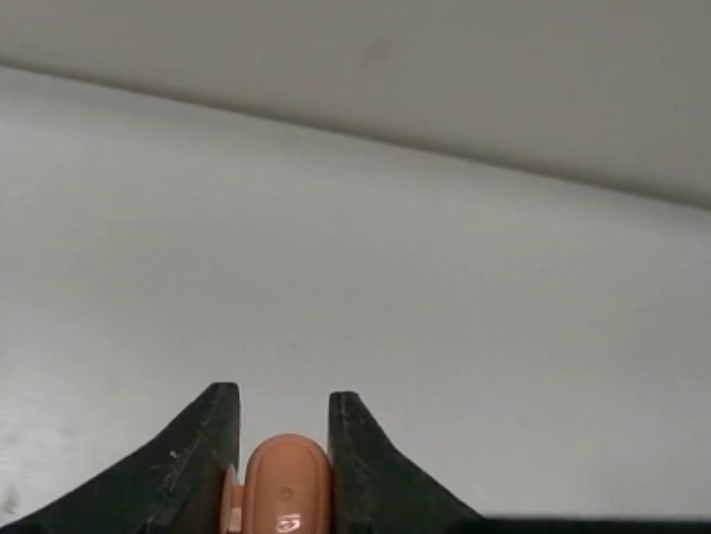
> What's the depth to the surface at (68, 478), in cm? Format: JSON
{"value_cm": 37.4}
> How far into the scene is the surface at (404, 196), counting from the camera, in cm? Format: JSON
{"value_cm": 55.8}
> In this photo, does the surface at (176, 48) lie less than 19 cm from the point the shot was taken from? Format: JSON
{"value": false}
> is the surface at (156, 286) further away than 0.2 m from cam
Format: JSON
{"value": true}
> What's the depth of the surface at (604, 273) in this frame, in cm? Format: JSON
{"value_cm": 60.8}
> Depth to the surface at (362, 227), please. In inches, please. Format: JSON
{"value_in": 20.8}
